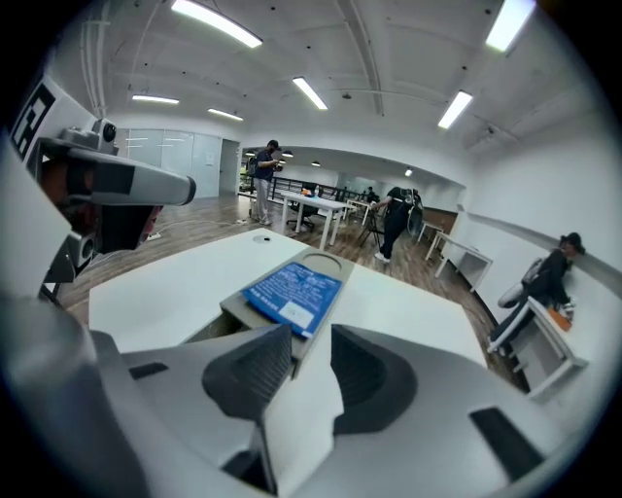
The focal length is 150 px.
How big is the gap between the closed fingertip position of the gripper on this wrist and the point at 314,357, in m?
0.126

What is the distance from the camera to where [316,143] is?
12.772 ft

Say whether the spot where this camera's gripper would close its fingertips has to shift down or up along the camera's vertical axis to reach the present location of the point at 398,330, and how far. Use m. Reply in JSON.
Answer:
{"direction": "down", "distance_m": 0.102}

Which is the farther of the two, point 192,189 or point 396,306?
point 396,306

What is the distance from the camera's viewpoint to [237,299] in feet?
0.544

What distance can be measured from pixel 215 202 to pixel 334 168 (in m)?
4.426

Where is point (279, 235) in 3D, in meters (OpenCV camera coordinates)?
(-0.128, -0.065, 0.553)

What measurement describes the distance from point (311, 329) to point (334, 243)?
8.411 feet

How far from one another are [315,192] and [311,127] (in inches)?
126.63

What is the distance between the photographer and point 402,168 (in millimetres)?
4369

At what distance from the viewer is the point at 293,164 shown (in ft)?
18.382

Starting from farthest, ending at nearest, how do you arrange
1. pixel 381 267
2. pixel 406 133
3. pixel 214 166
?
pixel 214 166 > pixel 406 133 > pixel 381 267

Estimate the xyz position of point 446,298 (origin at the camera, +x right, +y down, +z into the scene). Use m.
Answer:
(1.992, 0.674, 1.683)

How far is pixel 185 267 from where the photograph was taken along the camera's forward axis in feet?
0.932

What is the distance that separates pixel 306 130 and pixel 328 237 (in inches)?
144.90

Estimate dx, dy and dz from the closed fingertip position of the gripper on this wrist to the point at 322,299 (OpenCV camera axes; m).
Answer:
(0.019, 0.008, 0.081)

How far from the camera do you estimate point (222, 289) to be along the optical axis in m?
0.263

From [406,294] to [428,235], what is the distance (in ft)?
19.707

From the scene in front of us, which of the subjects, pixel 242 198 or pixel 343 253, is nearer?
pixel 343 253

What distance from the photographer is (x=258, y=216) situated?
331.2 centimetres

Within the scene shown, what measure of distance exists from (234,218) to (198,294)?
3283 millimetres

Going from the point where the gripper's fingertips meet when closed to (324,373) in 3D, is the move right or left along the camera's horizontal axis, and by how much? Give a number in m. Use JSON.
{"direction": "right", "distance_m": 0.022}

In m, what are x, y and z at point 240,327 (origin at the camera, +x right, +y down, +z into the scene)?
(-0.106, 0.110, 0.190)

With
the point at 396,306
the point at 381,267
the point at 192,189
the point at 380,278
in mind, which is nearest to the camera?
the point at 192,189

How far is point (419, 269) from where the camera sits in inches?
94.03

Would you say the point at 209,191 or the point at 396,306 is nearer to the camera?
the point at 396,306

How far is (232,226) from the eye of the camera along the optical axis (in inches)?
102.17
